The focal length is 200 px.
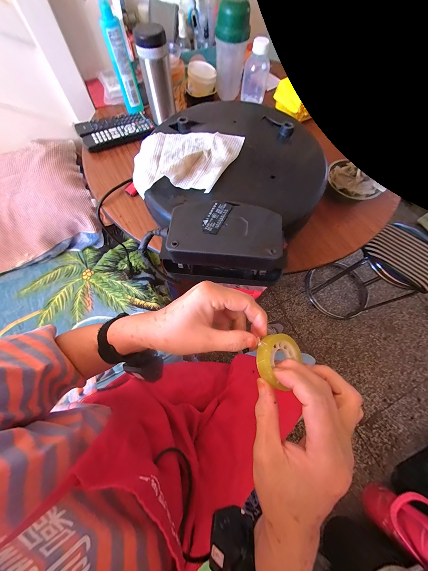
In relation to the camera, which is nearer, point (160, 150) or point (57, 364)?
point (57, 364)

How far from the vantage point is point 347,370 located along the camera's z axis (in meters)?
1.054

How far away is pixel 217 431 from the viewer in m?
0.416

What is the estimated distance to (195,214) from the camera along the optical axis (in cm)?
29.3

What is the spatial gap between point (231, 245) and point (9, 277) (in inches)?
31.73

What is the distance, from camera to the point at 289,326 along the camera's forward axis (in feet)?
3.687

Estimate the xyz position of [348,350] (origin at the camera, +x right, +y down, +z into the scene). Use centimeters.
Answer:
(75.2, 36.4, 109.2)

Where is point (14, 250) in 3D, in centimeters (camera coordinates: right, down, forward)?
(-64.5, -11.4, 63.1)

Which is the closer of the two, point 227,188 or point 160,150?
point 227,188

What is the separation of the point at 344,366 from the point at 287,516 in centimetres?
114.5

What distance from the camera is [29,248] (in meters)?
0.641

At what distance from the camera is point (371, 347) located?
110.4 centimetres

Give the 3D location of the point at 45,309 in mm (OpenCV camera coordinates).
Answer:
(-547, 77, 633)

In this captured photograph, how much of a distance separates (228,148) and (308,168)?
0.470 ft

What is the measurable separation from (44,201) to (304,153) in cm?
71.9

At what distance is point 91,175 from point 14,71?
435 mm

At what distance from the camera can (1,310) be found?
2.061 ft

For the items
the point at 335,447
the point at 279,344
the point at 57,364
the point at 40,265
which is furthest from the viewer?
the point at 40,265

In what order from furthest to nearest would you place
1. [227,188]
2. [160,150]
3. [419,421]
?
[419,421], [160,150], [227,188]

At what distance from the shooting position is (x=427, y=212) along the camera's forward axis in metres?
1.294

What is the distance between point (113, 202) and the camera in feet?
1.522

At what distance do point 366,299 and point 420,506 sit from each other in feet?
2.850

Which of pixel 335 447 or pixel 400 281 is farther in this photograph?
pixel 400 281
